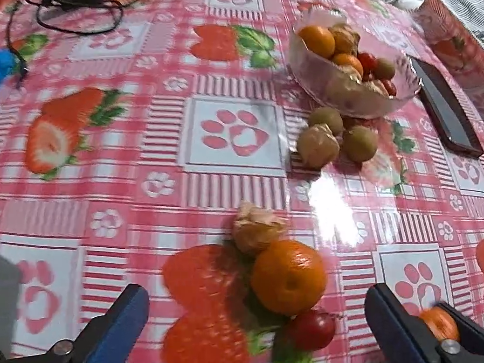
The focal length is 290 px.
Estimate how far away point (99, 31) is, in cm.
22.3
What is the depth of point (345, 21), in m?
0.23
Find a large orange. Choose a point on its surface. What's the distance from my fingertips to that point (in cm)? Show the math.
Where the fingertips would meet: pixel (255, 283), depth ≈ 13.1 cm
Large orange: pixel (287, 281), depth ≈ 12.8 cm
Forward = object depth - fingertip depth = 12.8 - 13.1 = -0.3 cm
Right of the fingertips ≈ 1.5 cm
Down from the fingertips ≈ -0.1 cm
Distance = √(forward² + right² + down²) = √((-0.3)² + 1.5² + (-0.1)²) = 1.5 cm
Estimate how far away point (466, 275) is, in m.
0.19
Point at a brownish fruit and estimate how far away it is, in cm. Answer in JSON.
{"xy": [328, 116], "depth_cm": 19.4}
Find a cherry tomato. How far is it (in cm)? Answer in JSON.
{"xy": [310, 331], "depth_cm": 13.0}
